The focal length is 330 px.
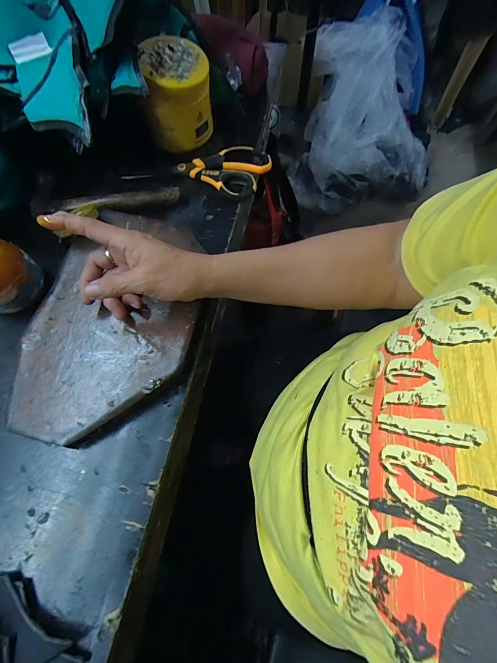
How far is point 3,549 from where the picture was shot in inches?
11.44

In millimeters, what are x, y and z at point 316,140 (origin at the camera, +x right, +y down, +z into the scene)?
(267, -747, 1299)

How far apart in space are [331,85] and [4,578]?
168.9 centimetres

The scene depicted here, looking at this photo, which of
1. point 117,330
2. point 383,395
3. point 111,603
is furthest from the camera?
point 117,330

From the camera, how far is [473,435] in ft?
0.564

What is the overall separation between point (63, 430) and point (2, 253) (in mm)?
186

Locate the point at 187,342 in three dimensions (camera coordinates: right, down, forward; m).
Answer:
(-0.063, 0.011, 0.347)

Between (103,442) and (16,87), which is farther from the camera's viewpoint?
(16,87)

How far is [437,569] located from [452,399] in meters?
0.084

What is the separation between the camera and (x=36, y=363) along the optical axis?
340 millimetres

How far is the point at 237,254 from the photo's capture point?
33.0cm

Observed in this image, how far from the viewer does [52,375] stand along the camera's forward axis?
334 millimetres

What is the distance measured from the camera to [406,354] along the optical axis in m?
0.213

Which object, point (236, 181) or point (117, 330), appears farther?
point (236, 181)

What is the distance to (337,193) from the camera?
50.82 inches

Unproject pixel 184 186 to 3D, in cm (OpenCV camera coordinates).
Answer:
(-8.8, -19.9, 45.7)

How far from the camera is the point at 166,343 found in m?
0.348

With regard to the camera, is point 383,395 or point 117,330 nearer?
point 383,395

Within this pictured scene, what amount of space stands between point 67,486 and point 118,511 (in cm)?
5.6

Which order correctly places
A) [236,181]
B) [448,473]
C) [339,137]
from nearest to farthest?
[448,473] → [236,181] → [339,137]

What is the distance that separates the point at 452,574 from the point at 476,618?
0.054 feet

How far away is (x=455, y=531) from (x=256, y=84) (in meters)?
0.604

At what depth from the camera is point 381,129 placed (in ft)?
4.135
